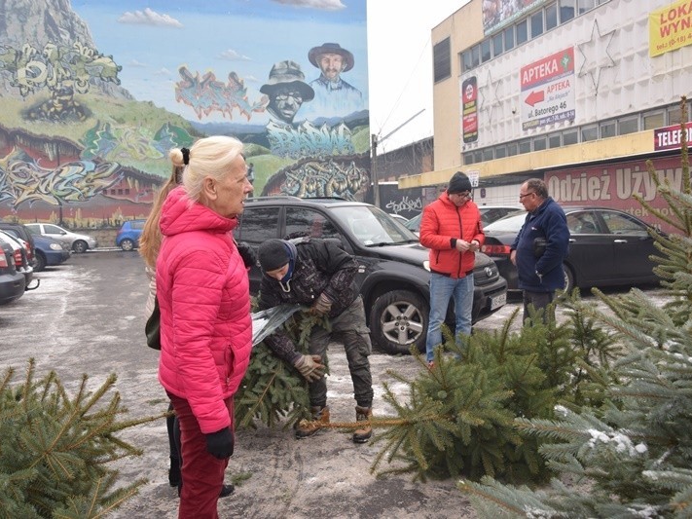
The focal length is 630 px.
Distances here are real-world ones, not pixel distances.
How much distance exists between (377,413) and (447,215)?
206 centimetres

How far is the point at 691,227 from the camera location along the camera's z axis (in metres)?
2.86

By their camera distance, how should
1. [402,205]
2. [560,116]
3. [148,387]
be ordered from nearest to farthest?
[148,387]
[560,116]
[402,205]

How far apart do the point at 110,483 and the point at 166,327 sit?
2.02 feet

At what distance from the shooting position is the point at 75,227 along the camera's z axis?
127 feet

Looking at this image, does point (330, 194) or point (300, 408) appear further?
point (330, 194)

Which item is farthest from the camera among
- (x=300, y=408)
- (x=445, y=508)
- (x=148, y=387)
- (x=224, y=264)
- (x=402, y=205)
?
(x=402, y=205)

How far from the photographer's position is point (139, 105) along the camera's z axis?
4182 cm

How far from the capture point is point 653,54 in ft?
80.1

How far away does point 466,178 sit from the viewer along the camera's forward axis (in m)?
5.84

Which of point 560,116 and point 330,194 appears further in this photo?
point 330,194

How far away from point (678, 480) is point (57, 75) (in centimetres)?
4489

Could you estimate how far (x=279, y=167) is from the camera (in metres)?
43.5

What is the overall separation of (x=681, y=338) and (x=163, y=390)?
5132 millimetres

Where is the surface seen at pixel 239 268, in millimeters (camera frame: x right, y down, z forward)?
(-431, 36, 2552)

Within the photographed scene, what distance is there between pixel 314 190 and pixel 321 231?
36.9 metres

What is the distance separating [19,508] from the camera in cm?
208

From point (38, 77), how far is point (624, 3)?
1332 inches

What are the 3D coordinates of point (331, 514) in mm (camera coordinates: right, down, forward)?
(-78, 1371, 3369)

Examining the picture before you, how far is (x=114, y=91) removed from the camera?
4154 centimetres

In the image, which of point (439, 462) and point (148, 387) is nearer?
point (439, 462)

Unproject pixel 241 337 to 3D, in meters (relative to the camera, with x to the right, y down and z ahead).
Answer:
(-0.43, 0.32, 2.57)

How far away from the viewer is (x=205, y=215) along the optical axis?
242 cm
